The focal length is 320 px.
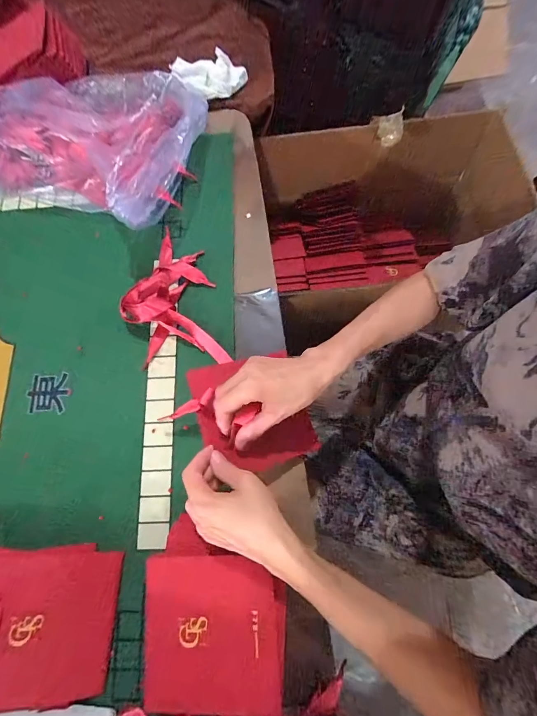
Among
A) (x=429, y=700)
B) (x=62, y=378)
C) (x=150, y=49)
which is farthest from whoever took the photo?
(x=150, y=49)

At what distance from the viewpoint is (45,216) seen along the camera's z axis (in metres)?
0.510

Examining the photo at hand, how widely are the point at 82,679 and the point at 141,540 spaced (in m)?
0.136

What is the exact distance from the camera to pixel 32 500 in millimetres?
410

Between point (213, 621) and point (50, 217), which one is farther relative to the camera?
point (50, 217)

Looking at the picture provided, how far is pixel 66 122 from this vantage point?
48.5 centimetres

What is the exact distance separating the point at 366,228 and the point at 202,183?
470 mm

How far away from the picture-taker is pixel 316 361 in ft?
1.149

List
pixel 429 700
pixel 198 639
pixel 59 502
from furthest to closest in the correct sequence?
pixel 59 502, pixel 198 639, pixel 429 700

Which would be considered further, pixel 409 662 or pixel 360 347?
pixel 360 347

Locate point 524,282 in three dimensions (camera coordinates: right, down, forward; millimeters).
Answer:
(235, -69, 292)

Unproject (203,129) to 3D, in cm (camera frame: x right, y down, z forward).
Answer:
(-10.5, -37.0, 51.3)

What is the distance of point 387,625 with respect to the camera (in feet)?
0.904

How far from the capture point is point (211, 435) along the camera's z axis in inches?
14.93

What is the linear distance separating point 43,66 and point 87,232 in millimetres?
265

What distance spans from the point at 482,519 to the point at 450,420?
4.43 inches

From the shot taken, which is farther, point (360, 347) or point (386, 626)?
point (360, 347)

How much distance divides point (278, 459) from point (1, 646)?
34.9cm

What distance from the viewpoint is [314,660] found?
14.28 inches

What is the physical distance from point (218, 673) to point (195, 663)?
25mm

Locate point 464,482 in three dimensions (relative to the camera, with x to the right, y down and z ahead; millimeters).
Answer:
(205, 130, 331)

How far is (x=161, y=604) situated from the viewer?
33.9cm

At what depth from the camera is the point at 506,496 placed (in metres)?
0.283
